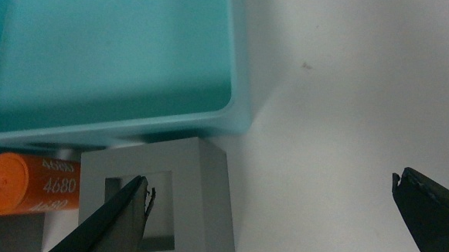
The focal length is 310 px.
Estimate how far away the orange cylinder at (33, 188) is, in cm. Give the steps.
Actual size ≈ 4.3 cm
Opposite edges: (33, 156), (33, 212)
Apparent size = 212 - 156 = 56 px
Depth = focal length × actual size / apparent size = 310 × 4.3 / 56 = 23.8 cm
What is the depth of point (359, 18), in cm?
29.2
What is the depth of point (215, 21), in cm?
31.9
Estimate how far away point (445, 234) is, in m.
0.080
